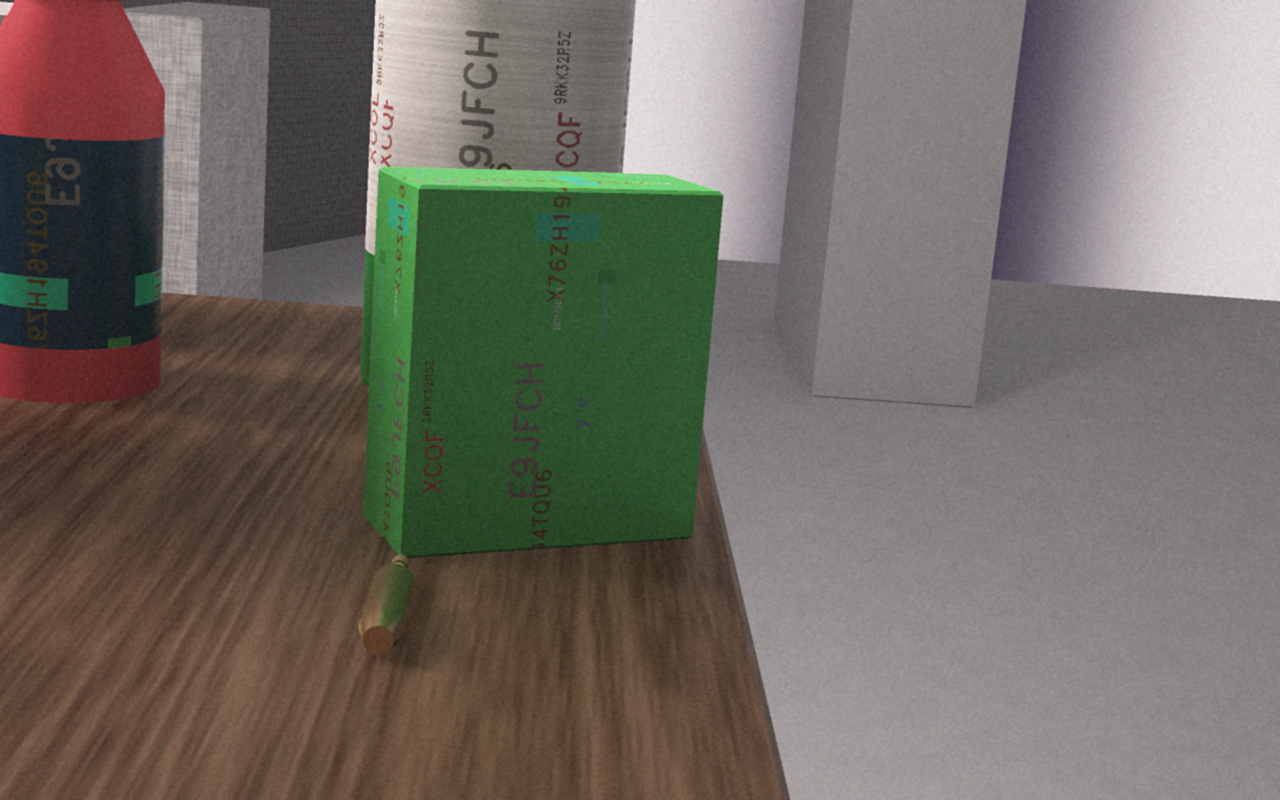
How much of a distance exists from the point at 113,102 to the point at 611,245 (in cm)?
16.6

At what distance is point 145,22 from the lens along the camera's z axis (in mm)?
3035

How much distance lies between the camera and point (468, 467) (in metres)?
0.387

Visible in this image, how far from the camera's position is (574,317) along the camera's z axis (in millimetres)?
389

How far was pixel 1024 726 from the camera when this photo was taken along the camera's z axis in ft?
6.288

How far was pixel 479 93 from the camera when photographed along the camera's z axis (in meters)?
0.494

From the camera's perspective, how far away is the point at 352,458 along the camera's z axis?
459mm

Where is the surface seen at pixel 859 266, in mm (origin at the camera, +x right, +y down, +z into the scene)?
(405, -246, 3289)

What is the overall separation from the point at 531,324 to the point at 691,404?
4.5cm

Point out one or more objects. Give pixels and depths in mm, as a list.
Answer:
- box (537, 358): 387 mm

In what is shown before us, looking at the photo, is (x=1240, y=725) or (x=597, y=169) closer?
(x=597, y=169)

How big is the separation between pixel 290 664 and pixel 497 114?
0.701 ft

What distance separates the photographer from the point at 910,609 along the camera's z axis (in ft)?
7.376

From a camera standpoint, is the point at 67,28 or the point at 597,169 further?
the point at 597,169

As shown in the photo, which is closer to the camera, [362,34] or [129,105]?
[129,105]

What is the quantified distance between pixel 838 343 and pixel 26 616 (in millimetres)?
3028

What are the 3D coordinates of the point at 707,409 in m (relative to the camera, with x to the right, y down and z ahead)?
(0.121, 0.017, 3.188)

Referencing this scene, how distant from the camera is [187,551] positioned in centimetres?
38.0
